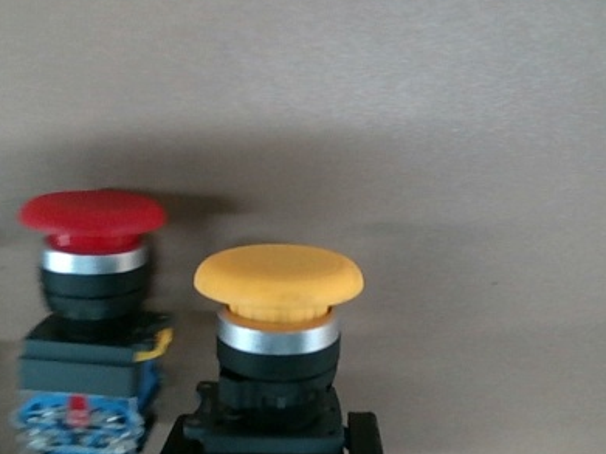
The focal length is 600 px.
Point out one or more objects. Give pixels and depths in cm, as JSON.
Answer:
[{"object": "red-capped button", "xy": [93, 287], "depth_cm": 16.7}]

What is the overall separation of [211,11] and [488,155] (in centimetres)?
9.5

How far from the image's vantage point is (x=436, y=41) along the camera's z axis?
0.180 m

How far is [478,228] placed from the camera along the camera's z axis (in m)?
0.190

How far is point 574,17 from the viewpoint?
179 millimetres

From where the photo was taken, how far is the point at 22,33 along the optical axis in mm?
180

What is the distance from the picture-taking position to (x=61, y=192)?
0.596 ft

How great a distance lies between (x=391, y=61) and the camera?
181mm

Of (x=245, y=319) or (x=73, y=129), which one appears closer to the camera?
(x=245, y=319)

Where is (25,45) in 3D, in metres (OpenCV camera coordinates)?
(-0.083, -0.054, 0.181)

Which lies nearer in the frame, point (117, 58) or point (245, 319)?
point (245, 319)

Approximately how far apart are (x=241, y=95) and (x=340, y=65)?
31mm

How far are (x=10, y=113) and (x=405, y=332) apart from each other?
0.465ft

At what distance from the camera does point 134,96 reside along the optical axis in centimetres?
18.3

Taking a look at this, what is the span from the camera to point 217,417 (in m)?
0.147

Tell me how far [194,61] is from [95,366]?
94 mm

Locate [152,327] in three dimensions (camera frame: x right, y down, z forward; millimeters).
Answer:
(-46, 31, 185)

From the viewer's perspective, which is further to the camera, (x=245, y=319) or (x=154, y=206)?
(x=154, y=206)
